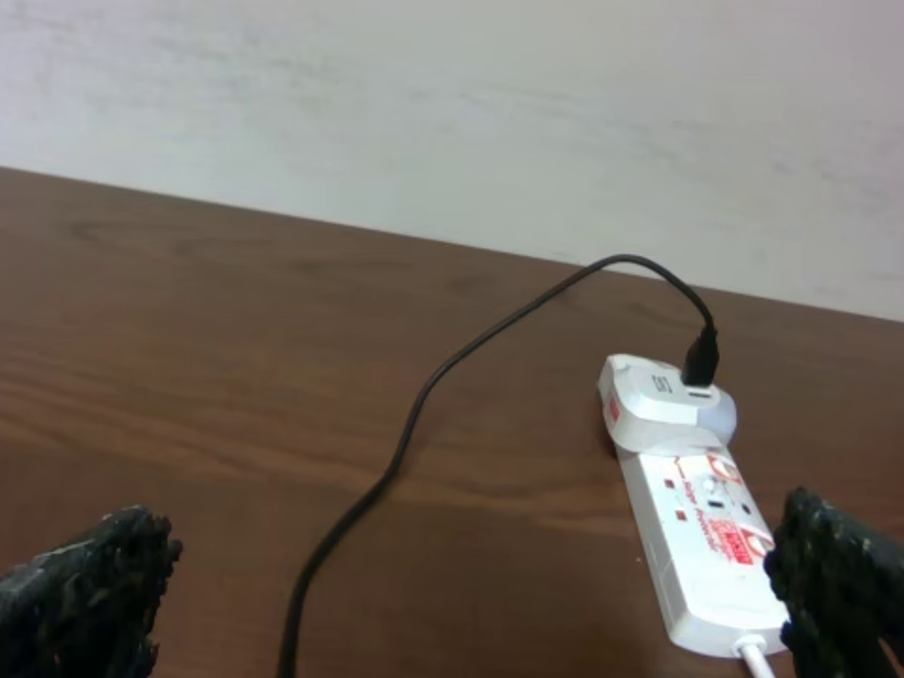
The side of the gripper that the white adapter at <671, 420> is on is the right.
The approach-axis offset between the TCP and the white adapter at <671, 420> is 21.5 centimeters.
